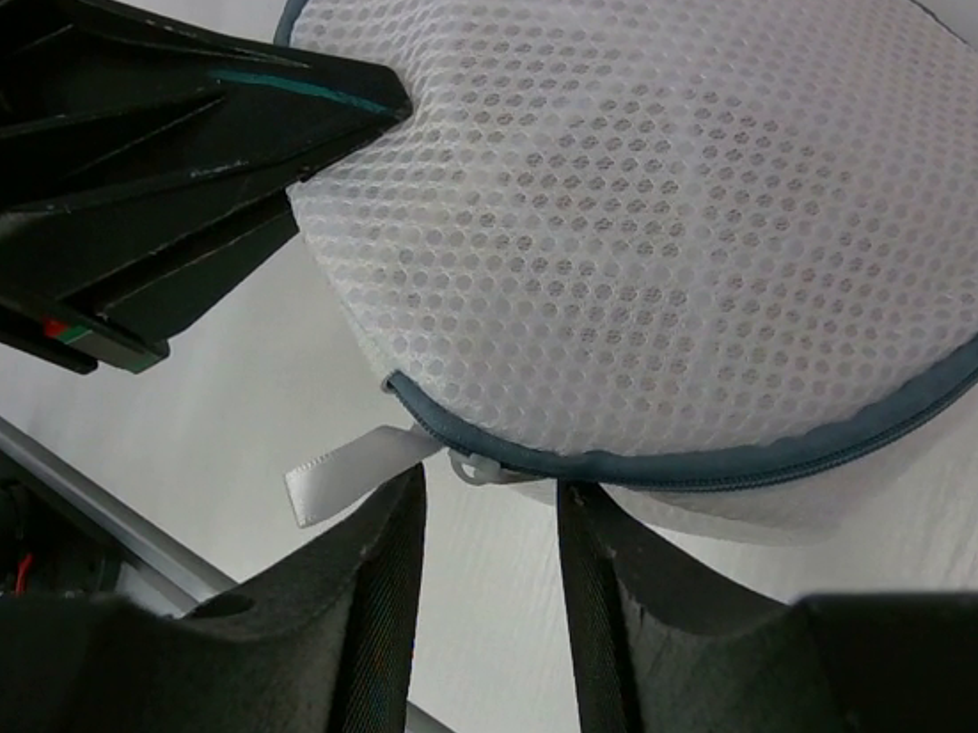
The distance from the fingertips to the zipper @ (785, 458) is 6.0 centimeters.
